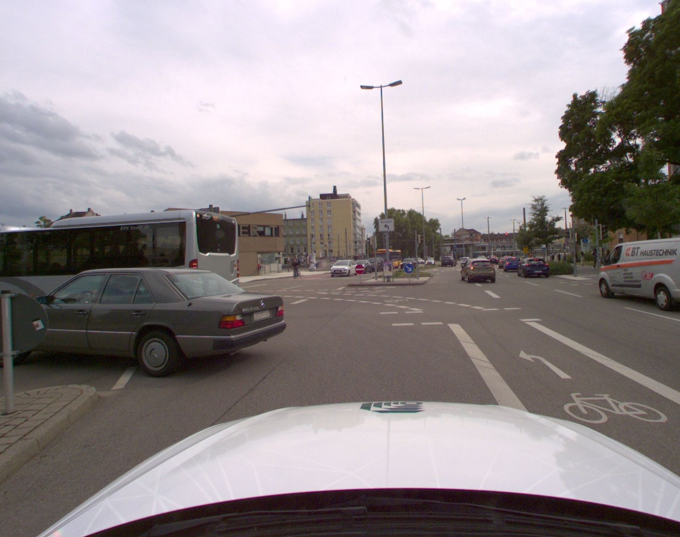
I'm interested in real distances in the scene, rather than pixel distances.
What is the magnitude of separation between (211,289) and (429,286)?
49.7 feet

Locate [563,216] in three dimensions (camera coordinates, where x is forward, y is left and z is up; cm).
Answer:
(3163, -2005, 464)

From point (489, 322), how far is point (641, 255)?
596cm

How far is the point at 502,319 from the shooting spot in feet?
29.3

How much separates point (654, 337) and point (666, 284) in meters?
4.51

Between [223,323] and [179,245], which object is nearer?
[223,323]

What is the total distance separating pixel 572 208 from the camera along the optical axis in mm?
29072

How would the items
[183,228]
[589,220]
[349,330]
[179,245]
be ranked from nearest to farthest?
[349,330] < [179,245] < [183,228] < [589,220]

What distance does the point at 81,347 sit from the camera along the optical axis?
599 cm

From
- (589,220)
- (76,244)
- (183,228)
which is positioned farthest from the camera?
(589,220)

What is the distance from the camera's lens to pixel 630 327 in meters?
7.18

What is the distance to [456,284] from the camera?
2035 cm

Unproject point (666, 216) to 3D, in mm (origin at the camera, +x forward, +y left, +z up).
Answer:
(13571, -13016, 2053)

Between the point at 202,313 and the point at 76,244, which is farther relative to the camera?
the point at 76,244

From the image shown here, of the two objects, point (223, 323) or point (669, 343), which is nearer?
point (223, 323)

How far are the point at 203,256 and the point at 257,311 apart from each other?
817 centimetres

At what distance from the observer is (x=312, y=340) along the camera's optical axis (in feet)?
24.0

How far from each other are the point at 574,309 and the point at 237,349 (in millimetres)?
9260

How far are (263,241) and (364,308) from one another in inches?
1467

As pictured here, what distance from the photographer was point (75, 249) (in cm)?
1708

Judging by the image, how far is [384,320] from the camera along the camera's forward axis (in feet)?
30.2

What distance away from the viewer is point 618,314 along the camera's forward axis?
8.85 m

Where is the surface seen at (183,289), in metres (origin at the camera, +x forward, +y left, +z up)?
(5.59, 2.12, -0.28)
